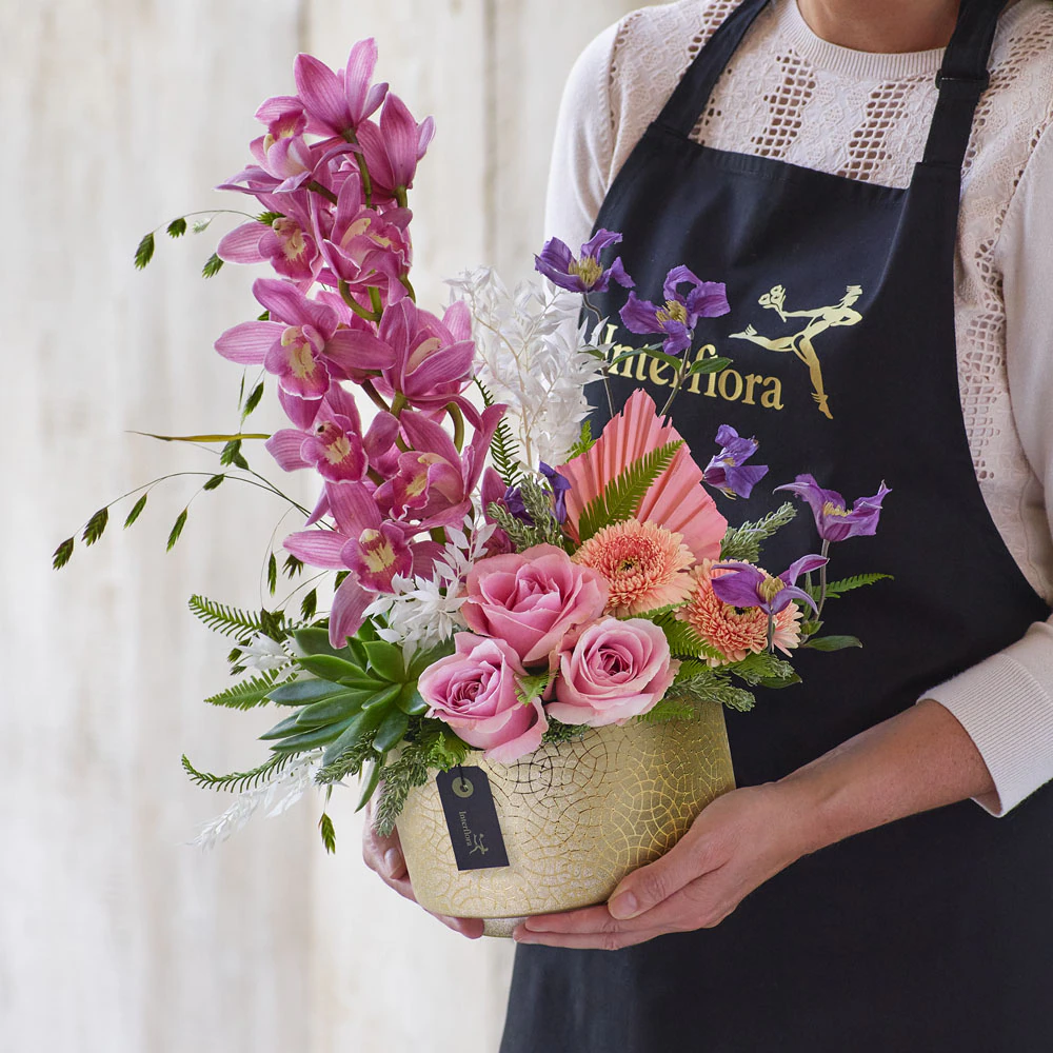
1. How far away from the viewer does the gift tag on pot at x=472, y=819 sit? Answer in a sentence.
From where the picture was taken, the gift tag on pot at x=472, y=819 is about 98.0 cm away.
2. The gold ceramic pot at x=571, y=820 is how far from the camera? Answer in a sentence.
Along the camera's viewing axis, the gold ceramic pot at x=571, y=820 is 97.2 cm out.
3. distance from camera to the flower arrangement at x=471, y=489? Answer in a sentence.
The distance between the lens and the flower arrangement at x=471, y=489 is 94.3 cm.
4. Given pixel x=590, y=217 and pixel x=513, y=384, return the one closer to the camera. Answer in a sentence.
Weighing pixel x=590, y=217 against pixel x=513, y=384 for camera distance, the nearer is pixel x=513, y=384.
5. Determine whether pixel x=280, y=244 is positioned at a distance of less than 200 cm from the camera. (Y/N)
Y
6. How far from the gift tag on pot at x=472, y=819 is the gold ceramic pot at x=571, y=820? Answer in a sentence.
The distance of the gold ceramic pot at x=571, y=820 from the gift tag on pot at x=472, y=819 is about 5.5 cm.
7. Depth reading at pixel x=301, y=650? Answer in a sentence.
Pixel x=301, y=650 has a depth from the camera of 98.5 cm.
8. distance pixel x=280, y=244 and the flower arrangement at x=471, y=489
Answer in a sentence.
The flower arrangement at x=471, y=489 lies at a distance from pixel x=280, y=244 of about 16.4 cm.
